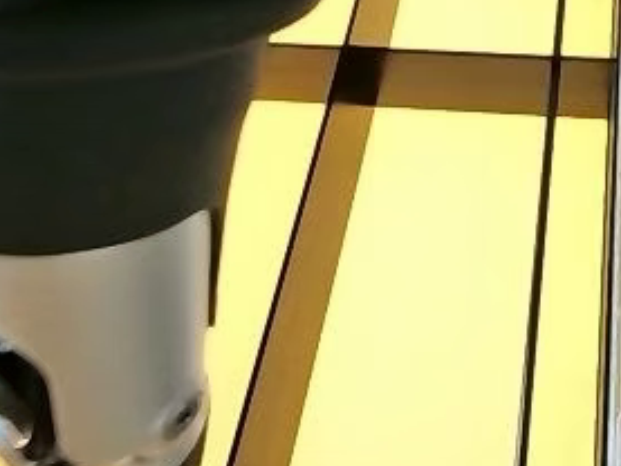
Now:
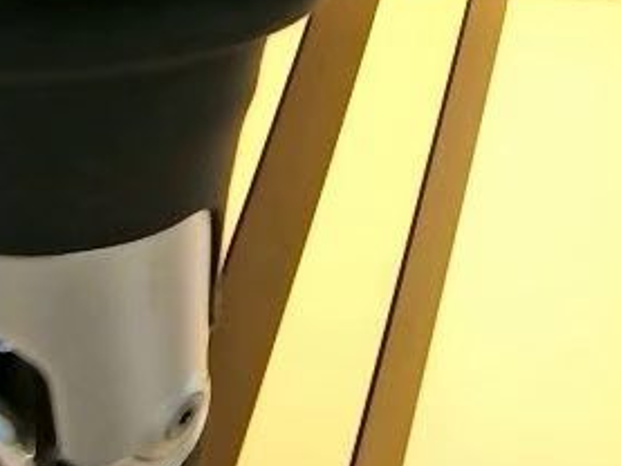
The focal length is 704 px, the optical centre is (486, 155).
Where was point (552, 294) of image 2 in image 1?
[413, 405]
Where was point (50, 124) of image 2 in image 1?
on the gripper
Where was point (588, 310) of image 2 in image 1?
[448, 419]
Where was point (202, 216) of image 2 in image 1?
on the gripper
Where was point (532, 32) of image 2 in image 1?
[393, 138]
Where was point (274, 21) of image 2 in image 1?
on the gripper
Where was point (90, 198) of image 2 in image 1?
on the gripper
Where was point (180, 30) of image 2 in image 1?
on the gripper
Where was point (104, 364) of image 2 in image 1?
on the gripper
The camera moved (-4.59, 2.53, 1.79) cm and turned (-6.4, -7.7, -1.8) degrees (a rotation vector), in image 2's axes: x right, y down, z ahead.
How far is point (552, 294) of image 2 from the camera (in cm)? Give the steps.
In image 1: (413, 405)
Lens distortion: small
Without the rotation = (413, 405) rotated by (6.4, 7.7, 1.8) degrees = (502, 317)
Shift in x = 502 - 552 = -50 px
Pixels from centre = 502 - 486 = 16 px
Depth = (focal length * move right - pixels from centre * move ahead) / shift = (704 * (-4.59) - 16 * 1.79) / (-50) = (-3231.36 - 28.64) / (-50) = -3260 / (-50) = 65.2 cm
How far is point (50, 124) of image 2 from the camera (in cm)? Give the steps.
In image 1: it moves with the camera, so can't triangulate
Depth: about 5.6 cm
